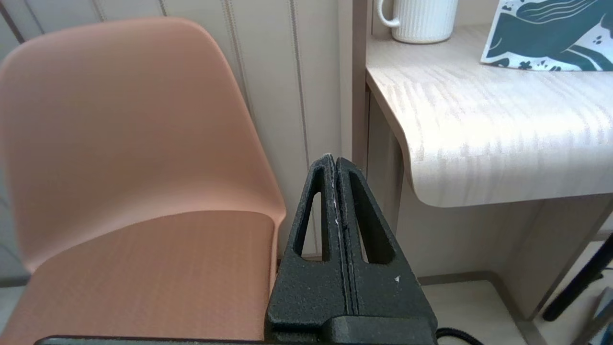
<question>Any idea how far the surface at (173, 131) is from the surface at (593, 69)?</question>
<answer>Around 59.9 cm, point to point.</answer>
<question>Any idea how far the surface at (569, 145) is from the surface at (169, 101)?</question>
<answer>Around 53.8 cm, point to point.</answer>
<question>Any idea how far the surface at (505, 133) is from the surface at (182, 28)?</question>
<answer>Around 46.4 cm, point to point.</answer>
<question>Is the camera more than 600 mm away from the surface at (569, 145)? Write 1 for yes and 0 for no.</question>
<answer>0</answer>
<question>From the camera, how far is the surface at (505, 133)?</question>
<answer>About 26.0 cm from the camera.</answer>
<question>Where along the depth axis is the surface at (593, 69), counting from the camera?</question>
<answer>I'd estimate 34.5 cm.</answer>
